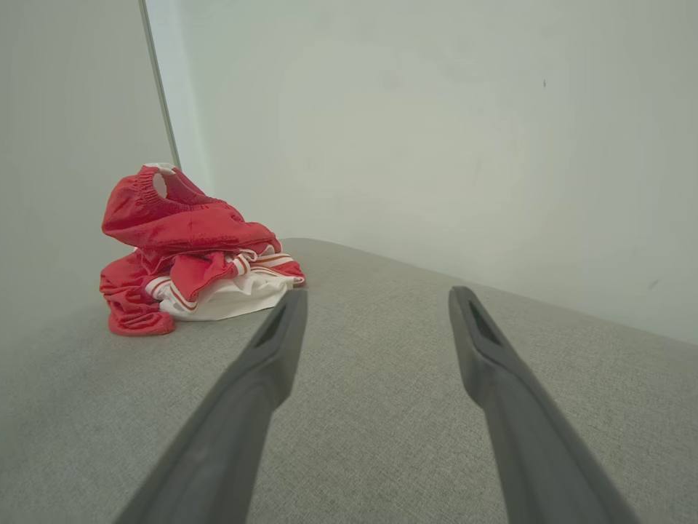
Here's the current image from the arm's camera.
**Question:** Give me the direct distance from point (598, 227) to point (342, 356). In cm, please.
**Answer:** Approx. 41.0 centimetres.

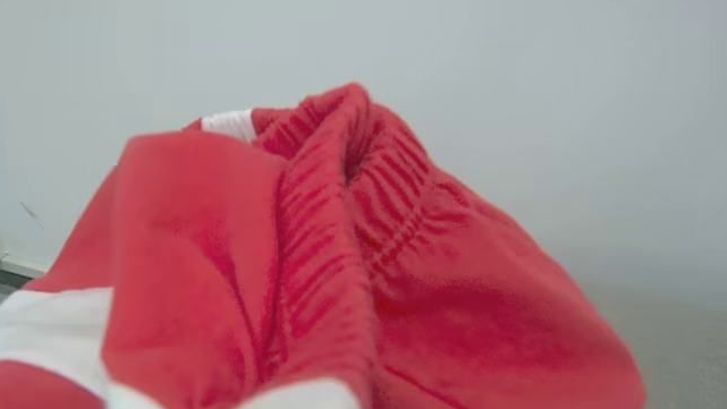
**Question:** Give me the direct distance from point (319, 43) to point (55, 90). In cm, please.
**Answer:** Approx. 31.8 centimetres.

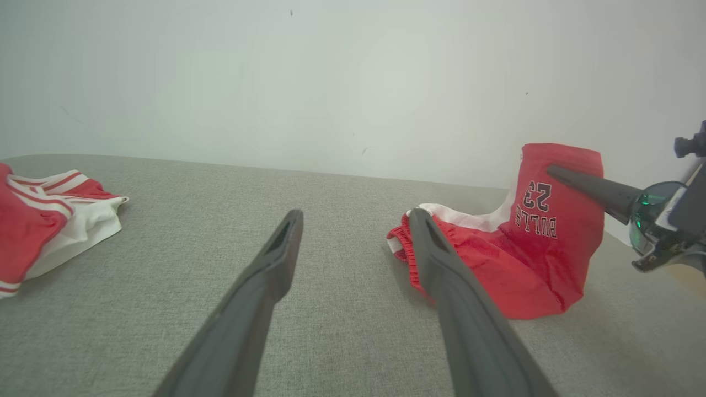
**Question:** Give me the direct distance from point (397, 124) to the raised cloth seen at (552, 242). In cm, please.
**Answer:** Approx. 43.1 centimetres.

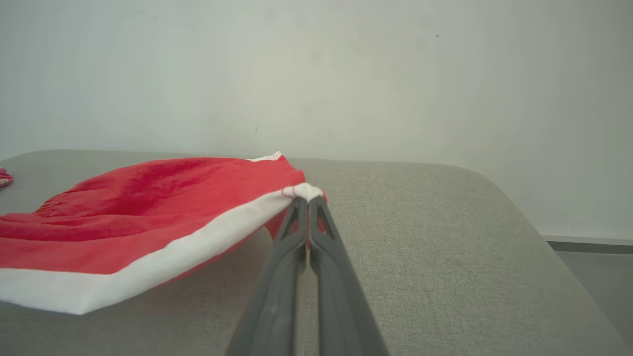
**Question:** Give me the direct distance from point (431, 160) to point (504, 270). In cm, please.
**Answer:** Approx. 35.8 centimetres.

